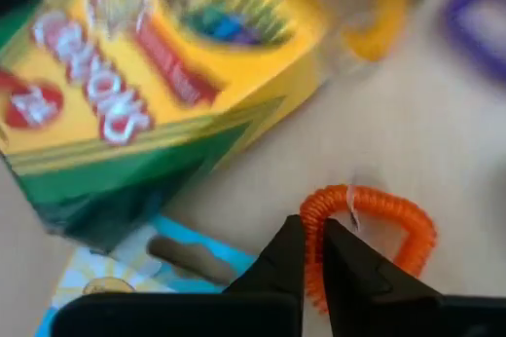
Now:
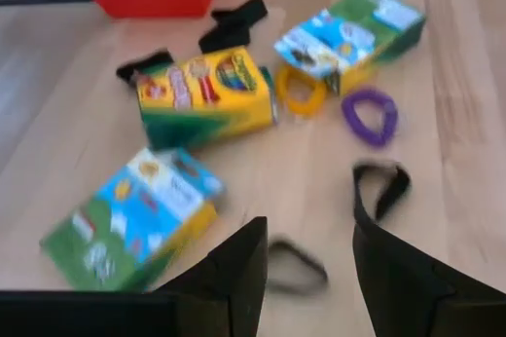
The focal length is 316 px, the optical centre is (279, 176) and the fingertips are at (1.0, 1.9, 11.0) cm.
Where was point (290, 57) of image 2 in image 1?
out of view
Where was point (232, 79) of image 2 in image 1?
[219, 25]
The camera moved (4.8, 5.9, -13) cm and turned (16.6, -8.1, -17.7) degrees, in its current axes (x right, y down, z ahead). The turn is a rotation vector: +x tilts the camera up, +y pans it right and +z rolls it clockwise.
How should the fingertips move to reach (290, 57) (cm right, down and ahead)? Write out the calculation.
Match in image 1: out of view, so can't triangulate
Depth by eye ≈ 25.3 cm
Right of the camera = (x - centre x) · depth / focal length = (290 - 279) · 25.3 / 316 = 0.9 cm
Down from the camera = (y - centre y) · depth / focal length = (57 - 176) · 25.3 / 316 = -9.5 cm
From the fingertips = (right, down, depth) - fingertips = (0.9, -9.5, 25.3) - (1.0, 1.9, 11.0) = (-0.1, -11.4, 14.3) cm
If I closed now, would that point be between the fingertips? no
